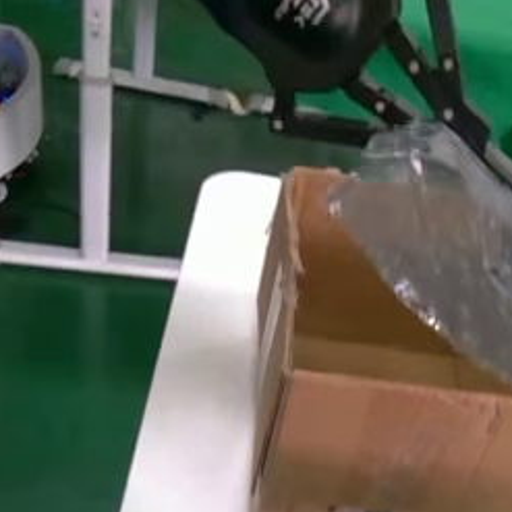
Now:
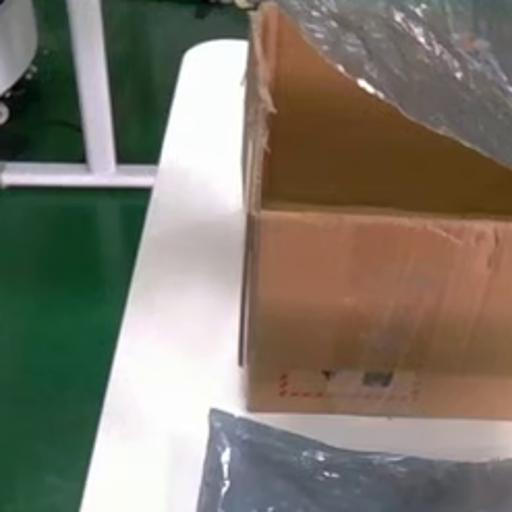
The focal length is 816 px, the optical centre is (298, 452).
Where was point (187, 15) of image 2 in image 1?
[185, 116]
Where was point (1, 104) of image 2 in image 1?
[1, 184]
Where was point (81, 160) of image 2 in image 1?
[75, 245]
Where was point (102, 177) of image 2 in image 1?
[94, 263]
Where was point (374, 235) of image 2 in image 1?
[391, 398]
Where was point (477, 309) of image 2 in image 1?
[473, 466]
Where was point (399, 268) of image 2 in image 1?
[409, 427]
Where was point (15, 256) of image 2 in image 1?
[2, 331]
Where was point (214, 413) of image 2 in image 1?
out of view
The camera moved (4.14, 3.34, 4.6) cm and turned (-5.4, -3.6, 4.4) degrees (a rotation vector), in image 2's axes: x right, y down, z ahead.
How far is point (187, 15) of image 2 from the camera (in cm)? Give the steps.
In image 1: (185, 116)
Lens distortion: too large to triangulate
Estimated depth ~ 235.0 cm
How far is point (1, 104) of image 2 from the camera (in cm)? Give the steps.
In image 1: (1, 184)
Lens distortion: small
With the camera's turn undone = (1, 184) rotated by (5.4, 3.6, -4.4) degrees = (26, 125)
Disparity in x = 26 - 1 = 25 px
Pixels from centre = 26 - 298 = -272 px
Depth = (focal length * move right - pixels from centre * move ahead) / disparity = (816 * 4.14 - (-272) * 4.6) / 25 = (3378.24 - (-1251.2)) / 25 = 4629.44 / 25 = 185.2 cm
